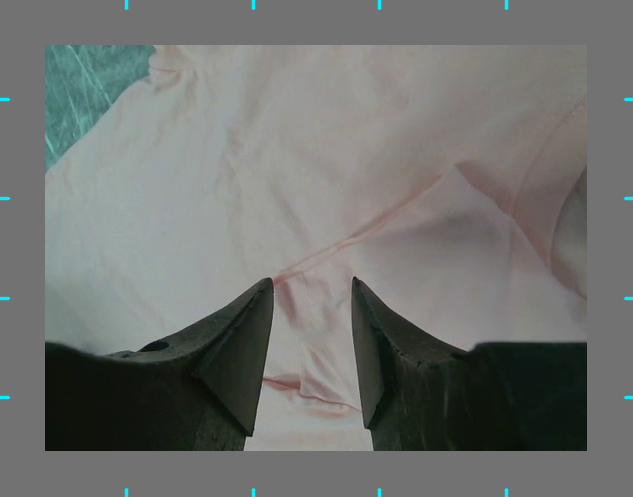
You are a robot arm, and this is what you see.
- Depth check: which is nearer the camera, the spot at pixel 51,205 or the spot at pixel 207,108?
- the spot at pixel 207,108
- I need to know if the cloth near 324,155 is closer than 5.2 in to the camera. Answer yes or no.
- no
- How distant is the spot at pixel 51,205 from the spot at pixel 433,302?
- 15.9 in
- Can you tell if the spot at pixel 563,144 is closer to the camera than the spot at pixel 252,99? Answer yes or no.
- yes
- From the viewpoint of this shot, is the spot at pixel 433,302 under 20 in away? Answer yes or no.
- yes
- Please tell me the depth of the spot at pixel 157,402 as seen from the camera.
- 2.1 in
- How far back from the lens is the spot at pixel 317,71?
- 7.7 in
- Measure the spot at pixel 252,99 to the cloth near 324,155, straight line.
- 2.5 in
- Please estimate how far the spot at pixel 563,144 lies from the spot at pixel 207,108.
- 8.6 in
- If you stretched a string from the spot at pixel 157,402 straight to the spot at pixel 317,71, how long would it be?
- 7.5 in
